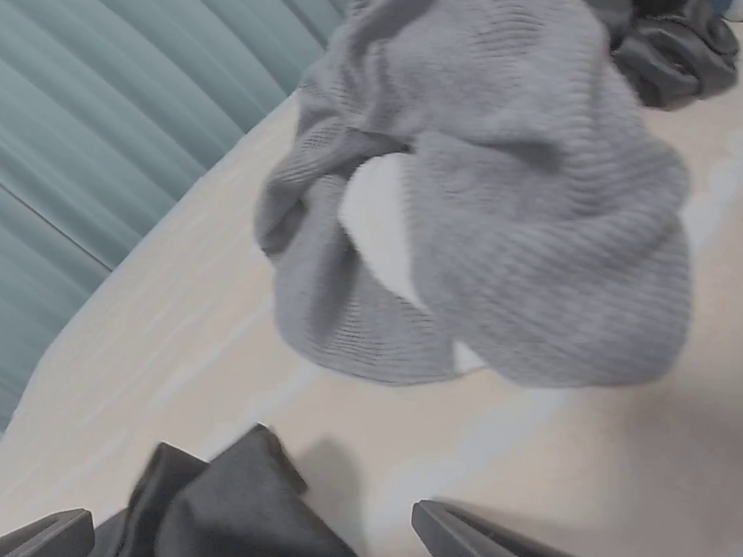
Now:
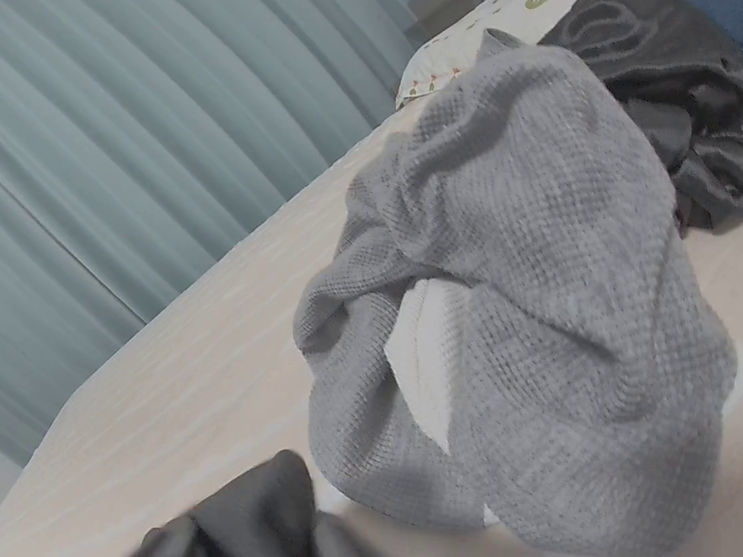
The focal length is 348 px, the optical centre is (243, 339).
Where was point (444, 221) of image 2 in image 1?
[386, 84]
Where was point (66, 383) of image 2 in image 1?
[40, 345]
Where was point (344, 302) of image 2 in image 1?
[301, 193]
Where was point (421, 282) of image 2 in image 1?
[373, 159]
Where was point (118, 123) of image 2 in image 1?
[71, 71]
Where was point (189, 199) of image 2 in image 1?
[149, 143]
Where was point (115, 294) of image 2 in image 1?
[81, 248]
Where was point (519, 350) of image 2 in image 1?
[469, 179]
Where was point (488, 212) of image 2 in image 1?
[427, 60]
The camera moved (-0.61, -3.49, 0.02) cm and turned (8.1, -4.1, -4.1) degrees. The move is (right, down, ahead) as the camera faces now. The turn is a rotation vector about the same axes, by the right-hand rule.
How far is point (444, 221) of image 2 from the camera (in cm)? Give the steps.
Same point in image 1: (386, 84)
Lens distortion: too large to triangulate
Depth by eye ≈ 12.4 cm
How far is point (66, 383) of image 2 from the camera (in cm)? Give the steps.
Same point in image 1: (40, 345)
Lens distortion: too large to triangulate
Depth by eye ≈ 170.7 cm
